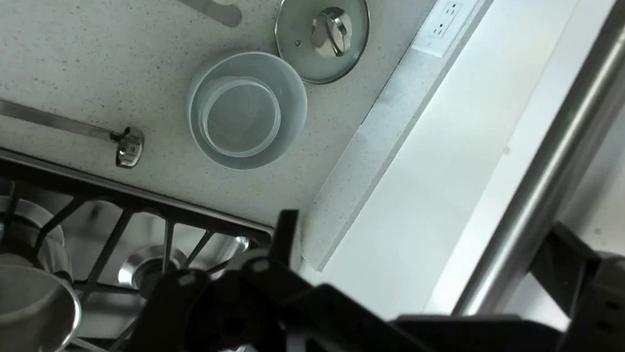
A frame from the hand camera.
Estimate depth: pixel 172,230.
25.0 inches
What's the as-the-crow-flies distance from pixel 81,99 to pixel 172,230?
8.7 inches
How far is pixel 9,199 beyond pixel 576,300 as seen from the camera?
15.3 inches
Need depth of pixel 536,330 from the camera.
3.6 inches
